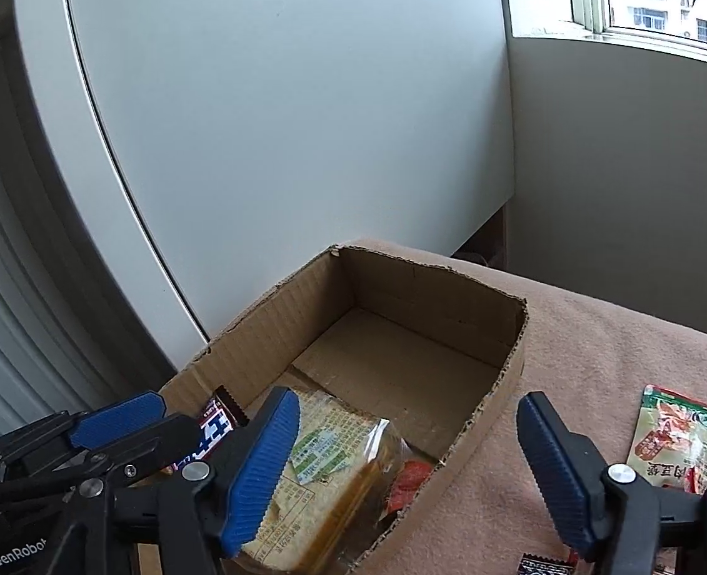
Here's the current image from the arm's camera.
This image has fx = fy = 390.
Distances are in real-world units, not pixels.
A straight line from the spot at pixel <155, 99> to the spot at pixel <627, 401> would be 391 millimetres long.
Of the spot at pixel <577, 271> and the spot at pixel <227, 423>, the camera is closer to the spot at pixel <227, 423>.
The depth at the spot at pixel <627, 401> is 196 millimetres.
